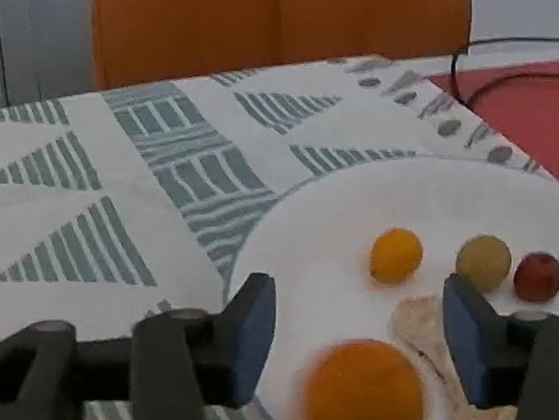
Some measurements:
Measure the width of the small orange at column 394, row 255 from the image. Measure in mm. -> 25 mm.
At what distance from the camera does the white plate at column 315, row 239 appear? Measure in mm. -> 277 mm.
